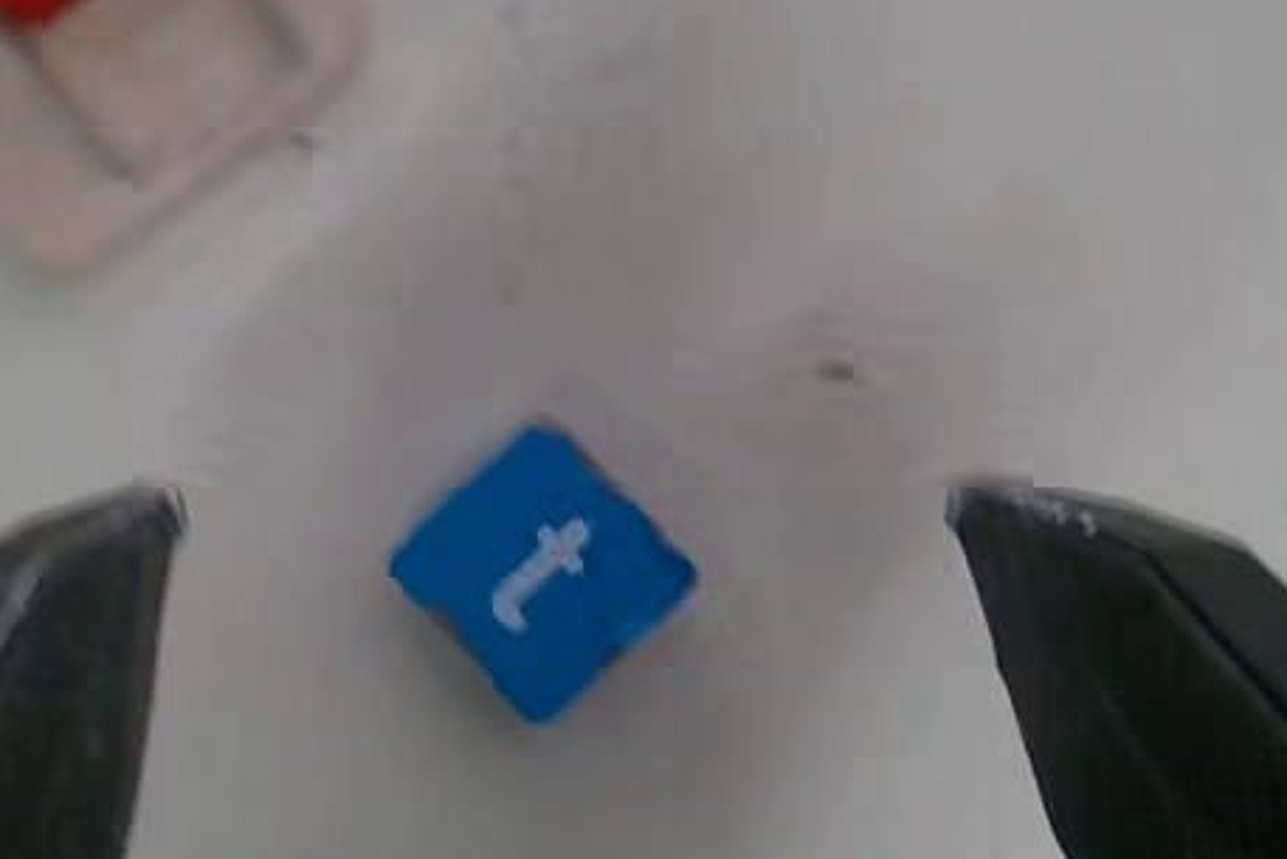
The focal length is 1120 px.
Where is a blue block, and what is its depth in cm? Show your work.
Position in the image: (539, 567)
Edge pixels: (463, 488), (622, 656)
Size in the image = √((622 - 463)² + (656 - 488)²) = 231 px
Actual size ≈ 2.8 cm
Depth = focal length · actual size / size in the image = 1120 · 2.8 / 231 = 13.6 cm
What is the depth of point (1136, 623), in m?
0.075
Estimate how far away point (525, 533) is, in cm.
13.6
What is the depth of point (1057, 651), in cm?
8.6
